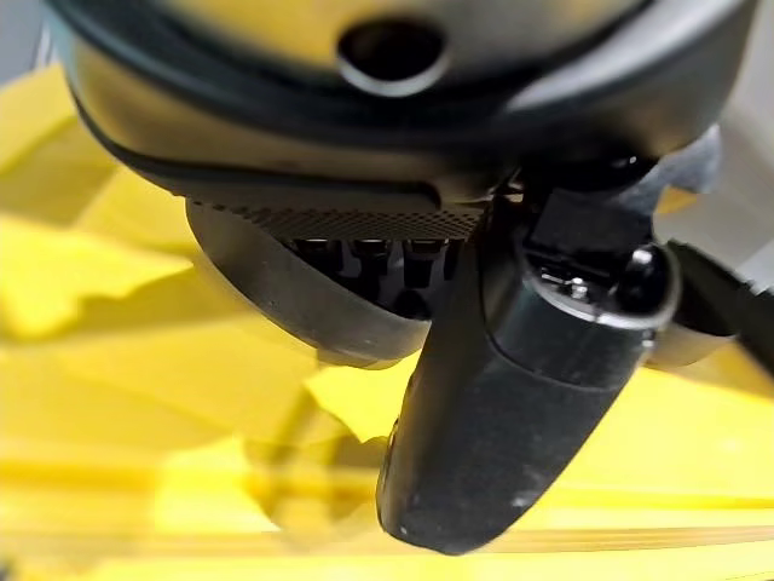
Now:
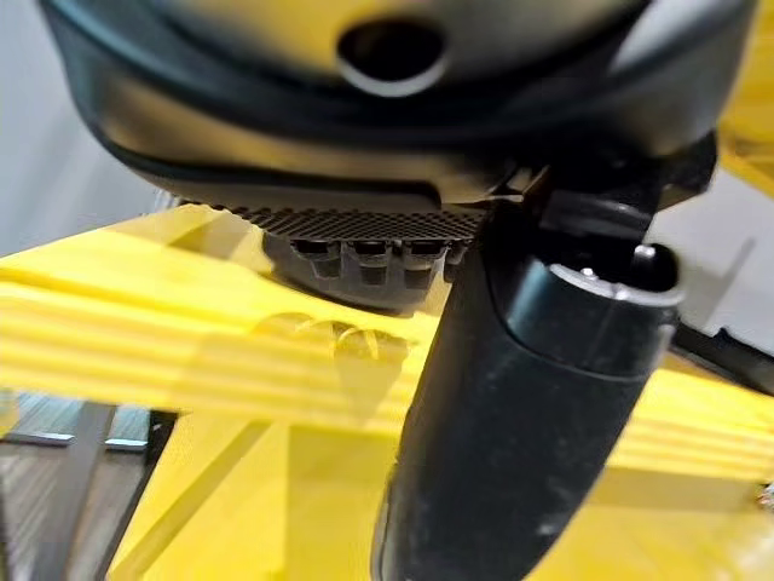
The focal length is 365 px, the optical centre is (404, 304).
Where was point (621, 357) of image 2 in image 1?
on the gripper
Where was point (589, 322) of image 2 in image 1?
on the gripper
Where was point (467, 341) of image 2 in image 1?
on the gripper
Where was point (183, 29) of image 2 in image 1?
on the gripper
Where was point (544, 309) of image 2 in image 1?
on the gripper
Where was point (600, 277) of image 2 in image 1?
on the gripper
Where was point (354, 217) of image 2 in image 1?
on the gripper
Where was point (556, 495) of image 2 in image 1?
on the gripper
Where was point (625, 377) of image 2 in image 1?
on the gripper
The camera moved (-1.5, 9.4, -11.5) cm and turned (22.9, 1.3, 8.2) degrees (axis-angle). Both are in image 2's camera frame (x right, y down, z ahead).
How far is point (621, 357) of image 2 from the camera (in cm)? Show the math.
Match in image 1: it moves with the camera, so can't triangulate
Depth by eye ≈ 6.2 cm
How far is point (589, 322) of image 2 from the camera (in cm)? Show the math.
Match in image 1: it moves with the camera, so can't triangulate
Depth by eye ≈ 6.1 cm
